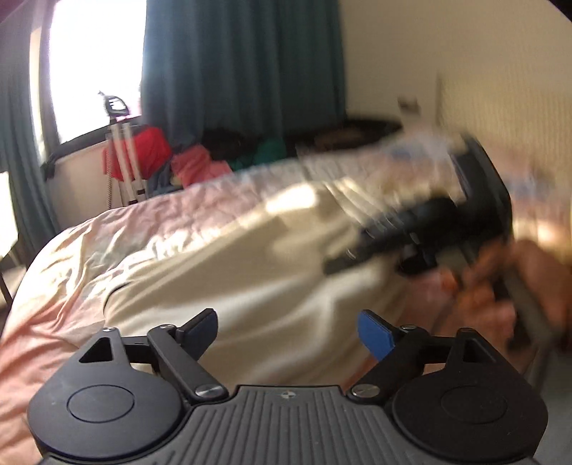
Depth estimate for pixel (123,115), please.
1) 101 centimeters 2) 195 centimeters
1) 101 centimeters
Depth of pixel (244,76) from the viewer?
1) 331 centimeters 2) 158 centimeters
2) 158 centimeters
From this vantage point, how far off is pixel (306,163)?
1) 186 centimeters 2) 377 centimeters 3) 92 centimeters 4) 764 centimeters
3) 92 centimeters
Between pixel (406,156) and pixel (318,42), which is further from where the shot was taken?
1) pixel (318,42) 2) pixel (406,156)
1) pixel (318,42)
